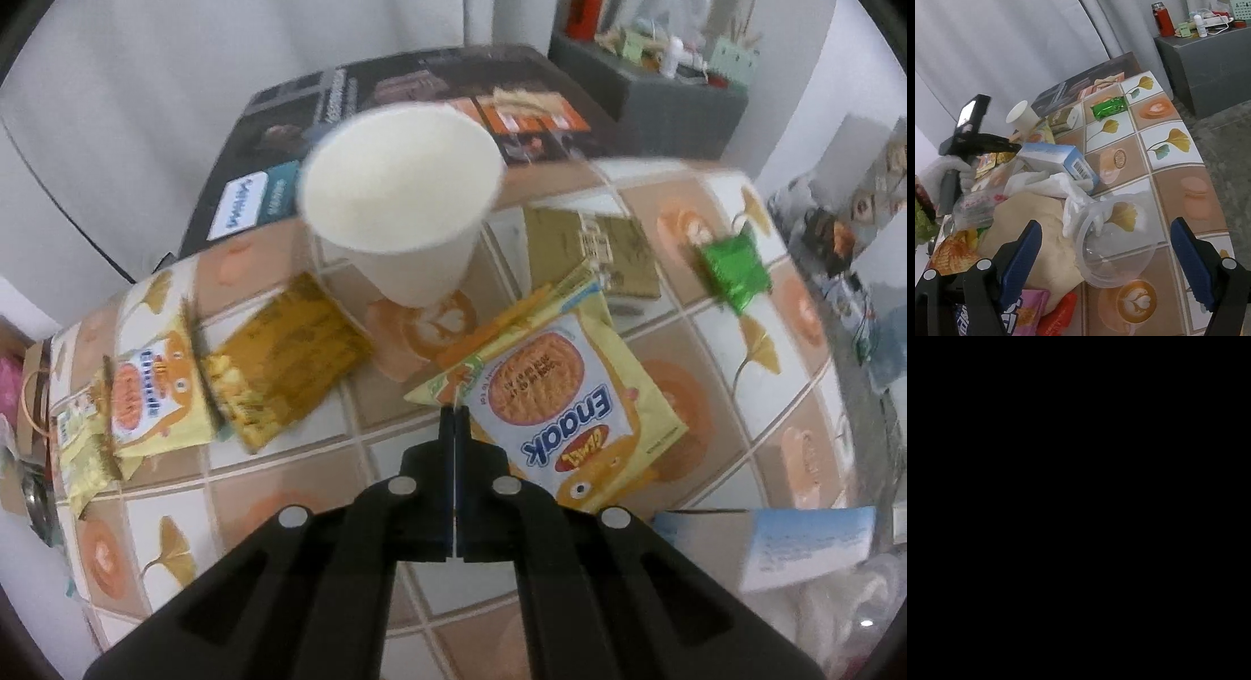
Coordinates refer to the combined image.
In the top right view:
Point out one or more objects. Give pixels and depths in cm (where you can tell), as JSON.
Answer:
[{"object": "clear lid", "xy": [1113, 250]}, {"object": "counter", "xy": [1174, 162], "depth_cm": 25.1}, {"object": "grey cabinet", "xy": [1218, 64], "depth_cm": 69.5}, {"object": "red flask", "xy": [1163, 19], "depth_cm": 77.7}]

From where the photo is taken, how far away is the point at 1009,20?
2.788 feet

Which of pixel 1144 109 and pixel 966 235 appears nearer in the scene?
pixel 966 235

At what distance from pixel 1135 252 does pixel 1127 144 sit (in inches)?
6.97

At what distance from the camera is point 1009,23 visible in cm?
86.0

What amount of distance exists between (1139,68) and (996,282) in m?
0.741

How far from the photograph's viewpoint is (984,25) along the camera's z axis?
85.3 cm

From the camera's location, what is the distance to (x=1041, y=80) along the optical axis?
43.18 inches

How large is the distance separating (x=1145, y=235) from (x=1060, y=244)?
0.291ft

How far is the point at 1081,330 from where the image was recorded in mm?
163

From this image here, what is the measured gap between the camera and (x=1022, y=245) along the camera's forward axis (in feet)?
0.307

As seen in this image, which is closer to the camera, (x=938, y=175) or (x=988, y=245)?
(x=988, y=245)

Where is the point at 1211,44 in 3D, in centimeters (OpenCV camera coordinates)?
(52.4, -53.0, 63.6)

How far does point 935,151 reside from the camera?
108.5cm

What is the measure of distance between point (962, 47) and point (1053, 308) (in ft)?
4.343

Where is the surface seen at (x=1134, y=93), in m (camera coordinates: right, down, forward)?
(0.106, -0.160, 0.414)

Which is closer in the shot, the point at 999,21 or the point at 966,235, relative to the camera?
the point at 966,235

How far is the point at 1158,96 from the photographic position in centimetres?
37.2
